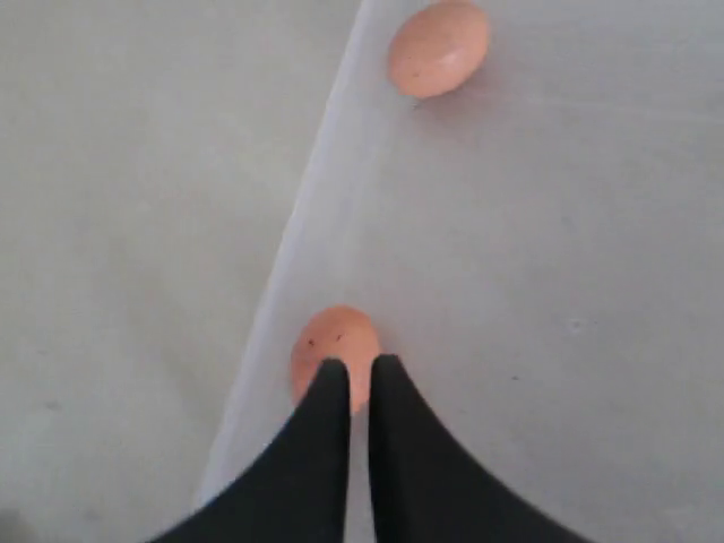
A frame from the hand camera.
What's the length of the vector from the point at [545, 420] to the point at [527, 152] (cm)? No need to be exact. about 13 cm
Depth order question: does the point at [563, 54] come after the point at [545, 420] going away from the camera? (Y/N) Y
whether the point at [613, 411] is farther from the viewer than the point at [406, 122]
(Y/N) N
As seen in the photo, which lies farther from the camera: the point at [294, 34] or the point at [268, 402]? the point at [294, 34]
